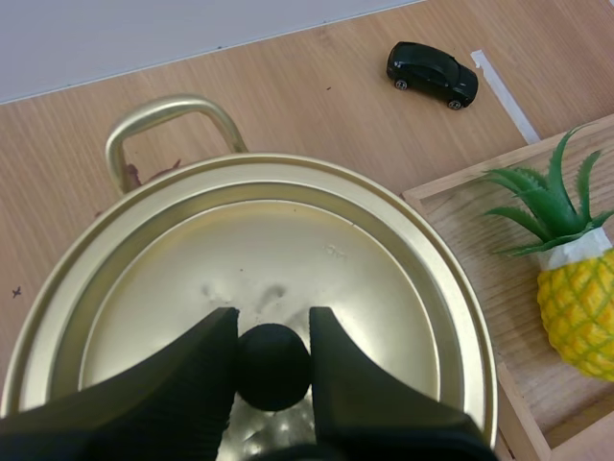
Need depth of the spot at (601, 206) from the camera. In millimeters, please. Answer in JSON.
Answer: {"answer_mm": 256}
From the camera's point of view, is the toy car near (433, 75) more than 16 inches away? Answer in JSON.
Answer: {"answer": false}
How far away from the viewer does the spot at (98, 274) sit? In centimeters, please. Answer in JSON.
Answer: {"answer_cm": 13.9}
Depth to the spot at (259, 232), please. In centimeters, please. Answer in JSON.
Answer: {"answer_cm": 15.5}
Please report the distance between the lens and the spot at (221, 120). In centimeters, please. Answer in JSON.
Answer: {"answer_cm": 15.5}
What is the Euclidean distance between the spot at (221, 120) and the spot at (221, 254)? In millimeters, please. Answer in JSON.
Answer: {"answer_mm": 56}
